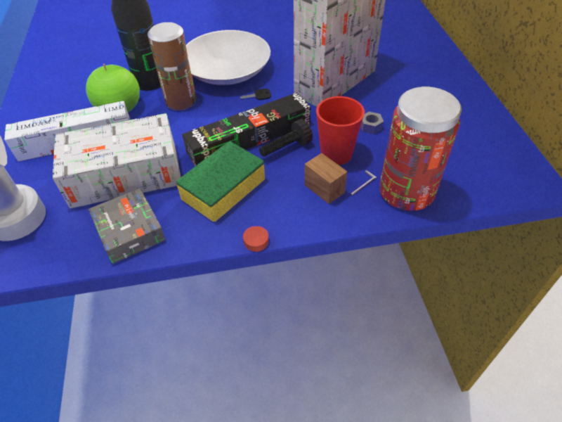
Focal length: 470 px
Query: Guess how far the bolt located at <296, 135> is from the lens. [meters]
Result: Approximately 0.709 m.
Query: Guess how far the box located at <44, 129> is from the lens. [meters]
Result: It's about 0.698 m away.
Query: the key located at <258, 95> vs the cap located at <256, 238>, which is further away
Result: The key, I'd say.
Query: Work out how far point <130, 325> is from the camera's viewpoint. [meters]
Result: It's about 1.339 m away.
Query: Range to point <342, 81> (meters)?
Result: Somewhere near 0.787 m.
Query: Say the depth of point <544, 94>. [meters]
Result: That's 0.728 m.
